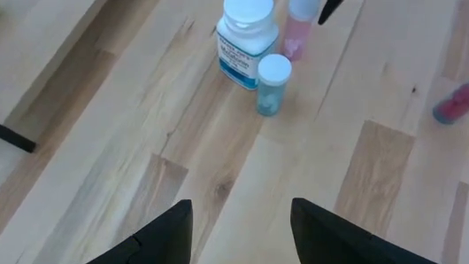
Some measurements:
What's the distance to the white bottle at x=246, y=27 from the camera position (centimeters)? 21.9
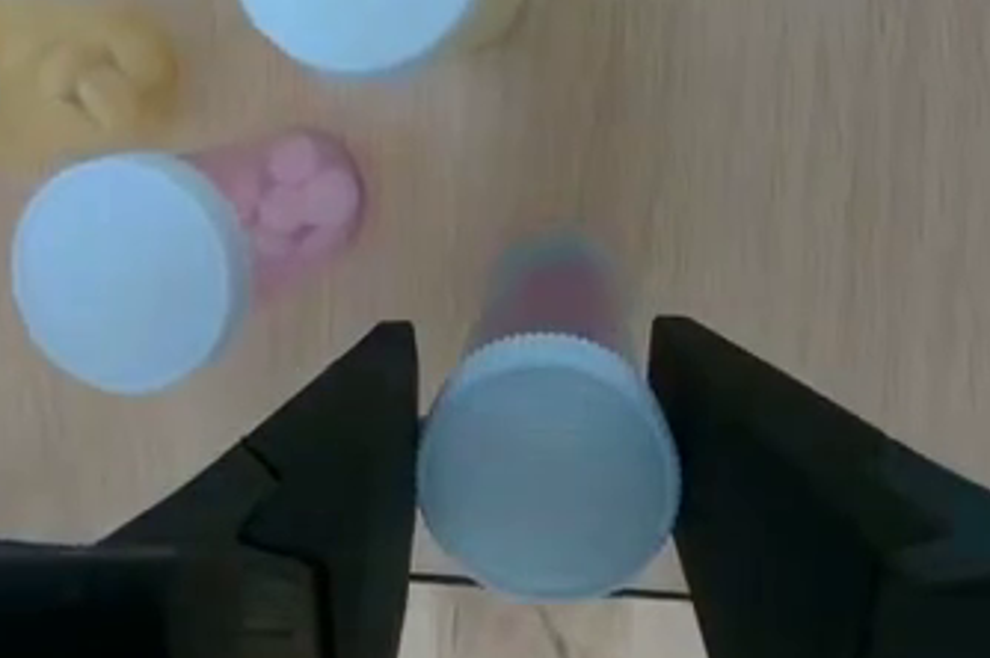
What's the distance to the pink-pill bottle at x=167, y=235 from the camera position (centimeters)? 10.1
